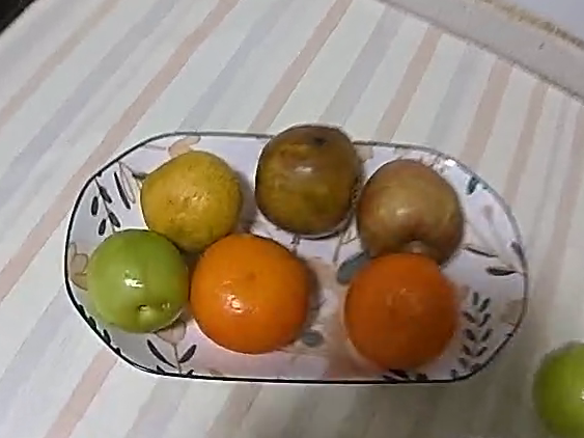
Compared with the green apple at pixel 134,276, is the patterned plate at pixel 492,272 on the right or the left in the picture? Right.
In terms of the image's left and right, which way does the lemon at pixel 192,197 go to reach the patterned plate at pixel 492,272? Right.
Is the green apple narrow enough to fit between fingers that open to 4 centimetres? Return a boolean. False
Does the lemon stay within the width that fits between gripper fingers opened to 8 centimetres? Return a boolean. True
